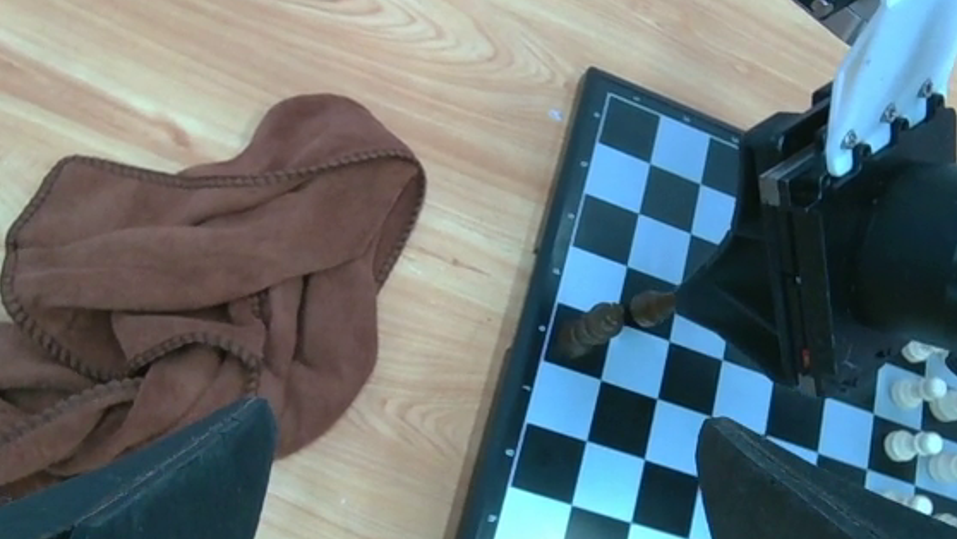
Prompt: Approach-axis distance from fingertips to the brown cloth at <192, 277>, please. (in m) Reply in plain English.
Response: To be level with the brown cloth at <192, 277>, the gripper must still advance 0.135 m.

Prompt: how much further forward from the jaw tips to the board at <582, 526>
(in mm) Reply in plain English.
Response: To be level with the board at <582, 526>, the gripper must still advance 75 mm.

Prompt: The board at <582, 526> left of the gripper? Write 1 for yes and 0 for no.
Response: 0

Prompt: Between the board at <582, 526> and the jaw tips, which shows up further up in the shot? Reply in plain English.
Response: In the shot, the jaw tips appear further up.

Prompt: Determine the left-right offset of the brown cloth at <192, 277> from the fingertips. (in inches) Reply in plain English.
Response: In the left-right direction, the brown cloth at <192, 277> is displaced from the claw by 5.0 in left.

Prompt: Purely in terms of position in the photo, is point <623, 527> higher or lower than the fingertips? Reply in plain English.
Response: In the photo, point <623, 527> appears lower than the fingertips.

